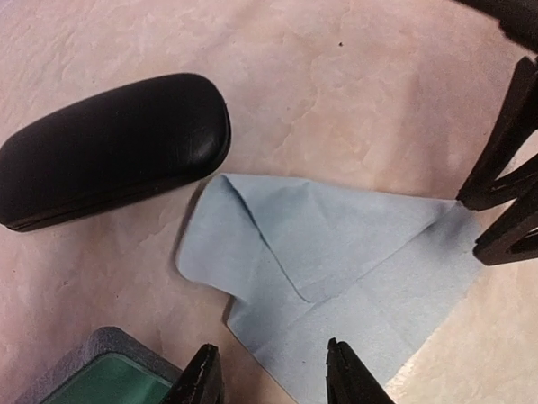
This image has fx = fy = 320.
How far are you from the pale blue cloth near (320, 262)? Measure from the fingertips. I need it in centimeters. A rough figure will do. About 7 centimeters from the pale blue cloth near (320, 262).
How far must you still advance to be level with the black case near (137, 140) (centimeters)? A rough figure will do. 8 centimeters in the pointing direction.
Exercise: find the lateral displacement from the fingertips to the black case near (137, 140). I need it in centimeters. A rough figure will do. Around 7 centimeters left.
What's the vertical misalignment between the gripper heading and the black case near (137, 140), seen in the wrist cam (centimeters)? A rough figure will do. Nudge it 5 centimeters up.
